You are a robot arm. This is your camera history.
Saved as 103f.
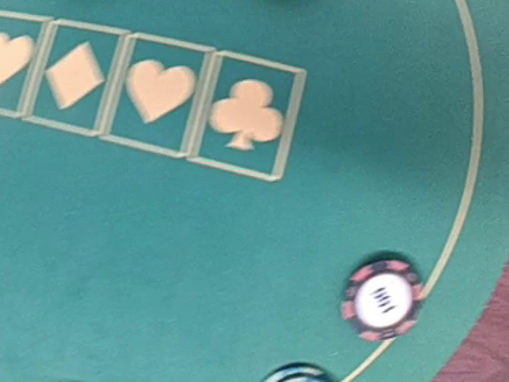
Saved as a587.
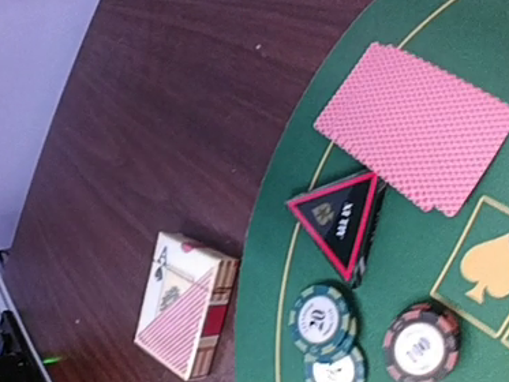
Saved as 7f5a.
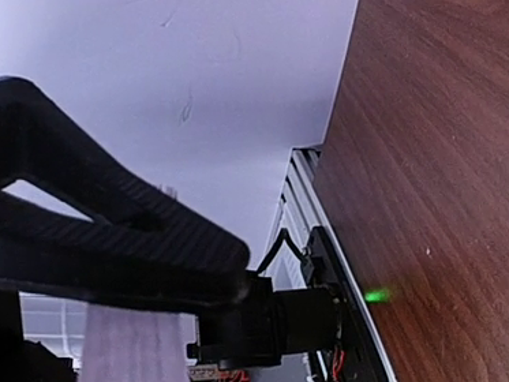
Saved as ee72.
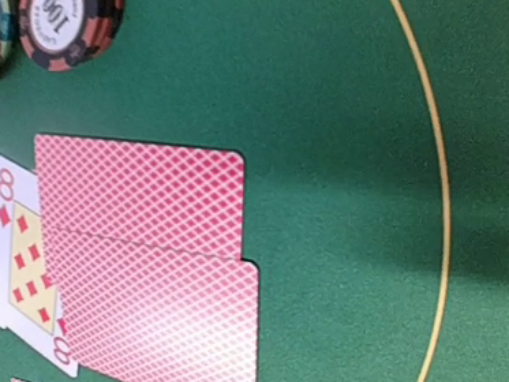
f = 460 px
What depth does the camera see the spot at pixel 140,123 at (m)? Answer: 0.144
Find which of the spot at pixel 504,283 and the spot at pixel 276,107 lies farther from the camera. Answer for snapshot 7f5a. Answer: spot at pixel 276,107
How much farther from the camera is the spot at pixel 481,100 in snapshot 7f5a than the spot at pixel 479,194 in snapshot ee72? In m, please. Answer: 0.148
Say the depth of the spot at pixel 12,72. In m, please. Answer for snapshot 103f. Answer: 0.217
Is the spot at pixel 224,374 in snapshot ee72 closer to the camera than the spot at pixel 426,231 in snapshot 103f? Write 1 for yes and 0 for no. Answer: 1
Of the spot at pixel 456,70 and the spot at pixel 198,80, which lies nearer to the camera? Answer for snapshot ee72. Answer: spot at pixel 456,70
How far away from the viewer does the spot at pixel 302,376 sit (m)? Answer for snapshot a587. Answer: 0.264
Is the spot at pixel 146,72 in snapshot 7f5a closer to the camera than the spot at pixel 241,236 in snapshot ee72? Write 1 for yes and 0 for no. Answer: 0
